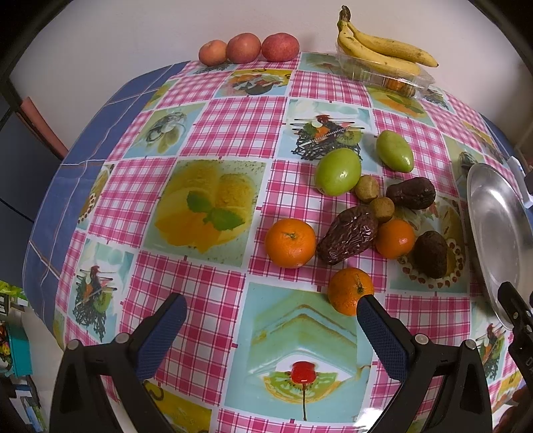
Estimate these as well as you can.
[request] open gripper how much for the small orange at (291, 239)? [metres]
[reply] about 0.038 metres
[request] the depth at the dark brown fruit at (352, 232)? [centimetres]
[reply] about 14.8 centimetres
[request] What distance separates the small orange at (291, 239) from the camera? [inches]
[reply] about 5.8 inches
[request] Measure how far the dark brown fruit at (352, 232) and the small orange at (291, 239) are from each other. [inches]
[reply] about 1.9 inches
